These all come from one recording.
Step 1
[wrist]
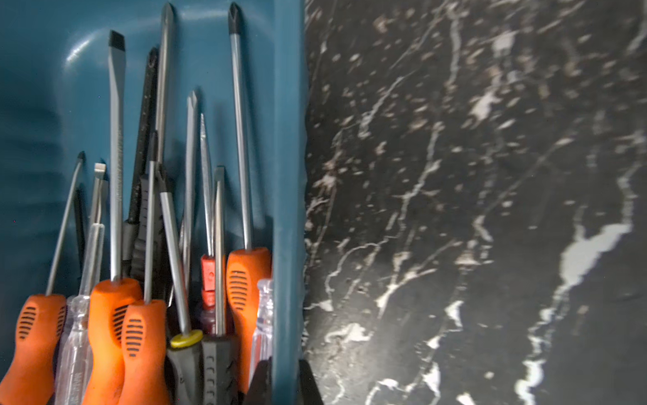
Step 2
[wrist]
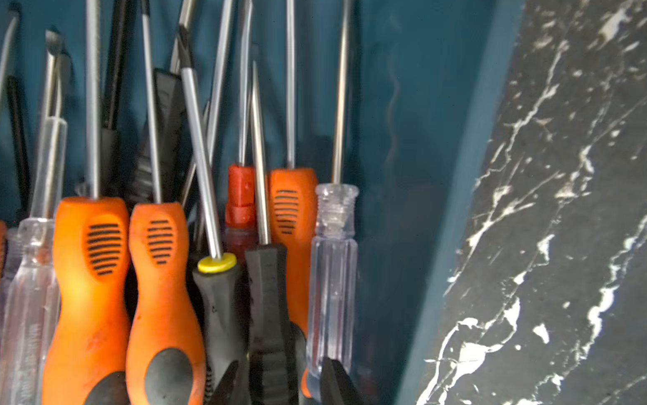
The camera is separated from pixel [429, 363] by 15.4 centimeters.
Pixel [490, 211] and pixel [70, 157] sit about 18.1 centimeters from each other.
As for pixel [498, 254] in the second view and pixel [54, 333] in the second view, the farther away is pixel [498, 254] in the second view.
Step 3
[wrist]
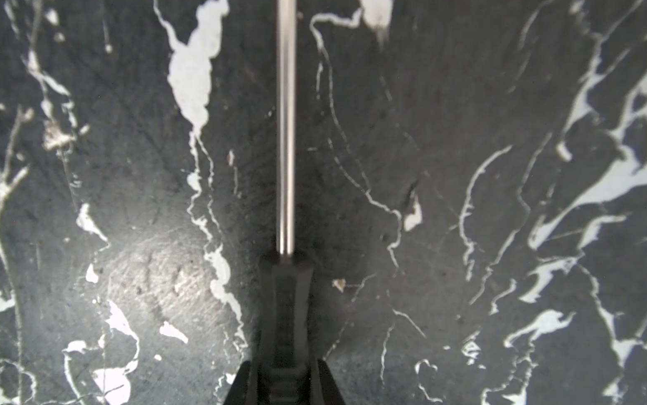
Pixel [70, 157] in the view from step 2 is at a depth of 10.0 centimeters.
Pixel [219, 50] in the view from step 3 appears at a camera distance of 6.7 centimeters.
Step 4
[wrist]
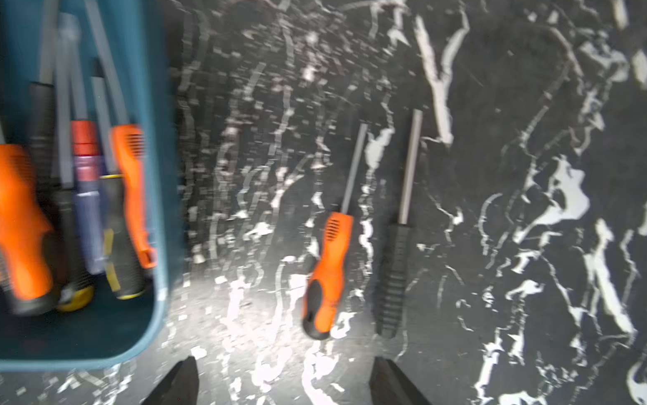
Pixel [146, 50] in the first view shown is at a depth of 12.8 centimeters.
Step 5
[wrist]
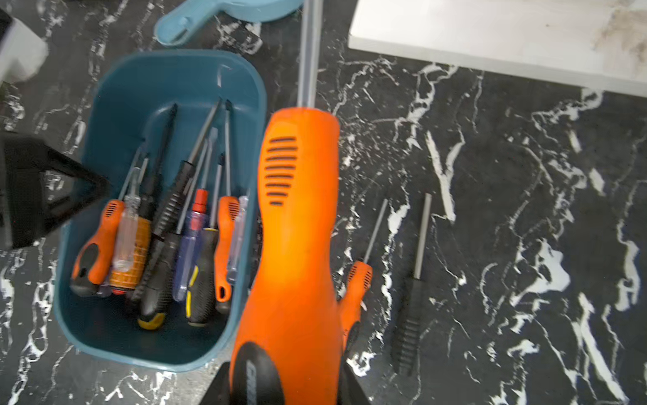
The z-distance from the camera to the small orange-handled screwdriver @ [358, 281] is 24.3 centimeters.
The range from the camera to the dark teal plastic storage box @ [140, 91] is 26.2 centimeters.
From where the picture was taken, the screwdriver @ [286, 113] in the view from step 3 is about 7.3 centimeters away.
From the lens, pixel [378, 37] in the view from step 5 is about 28.9 centimeters away.
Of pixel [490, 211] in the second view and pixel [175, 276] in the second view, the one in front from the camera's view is pixel [175, 276] in the second view.
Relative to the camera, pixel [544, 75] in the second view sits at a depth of 12.7 centimeters.
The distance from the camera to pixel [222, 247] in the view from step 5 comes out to 24.1 centimeters.
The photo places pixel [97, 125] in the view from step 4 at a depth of 18.2 centimeters.
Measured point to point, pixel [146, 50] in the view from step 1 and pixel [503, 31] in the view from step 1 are 15.4 centimeters apart.
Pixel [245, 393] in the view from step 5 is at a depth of 6.0 centimeters.
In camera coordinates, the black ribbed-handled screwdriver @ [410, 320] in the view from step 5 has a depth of 23.7 centimeters.
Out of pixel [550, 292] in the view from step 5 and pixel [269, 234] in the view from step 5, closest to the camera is pixel [269, 234] in the view from step 5.
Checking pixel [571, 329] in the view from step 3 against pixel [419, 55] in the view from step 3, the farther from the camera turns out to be pixel [571, 329] in the view from step 3.
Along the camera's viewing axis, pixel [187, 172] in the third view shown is 7.5 centimeters out.
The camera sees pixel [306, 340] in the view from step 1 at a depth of 14.5 centimeters.
